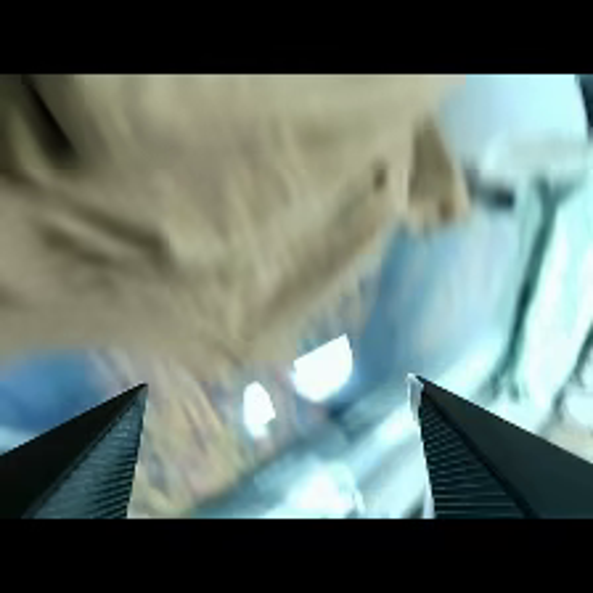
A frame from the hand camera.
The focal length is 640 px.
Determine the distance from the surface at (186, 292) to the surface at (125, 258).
Roughly 0.048 metres.
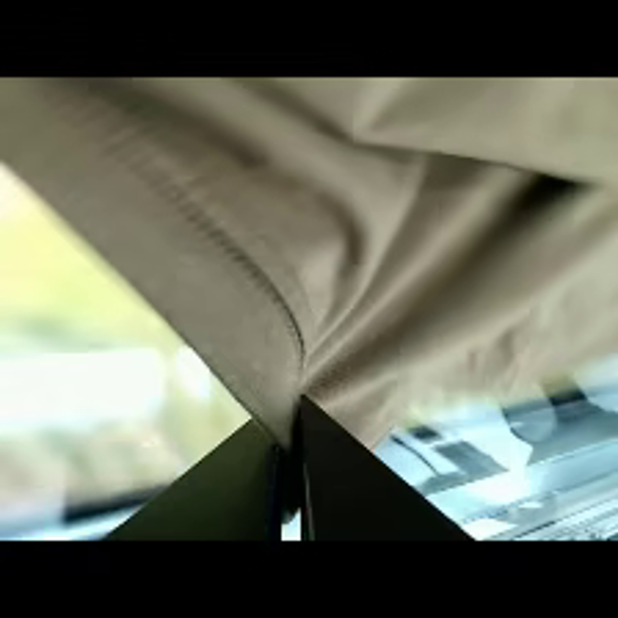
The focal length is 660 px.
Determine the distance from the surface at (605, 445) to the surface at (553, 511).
Roughly 0.066 metres.
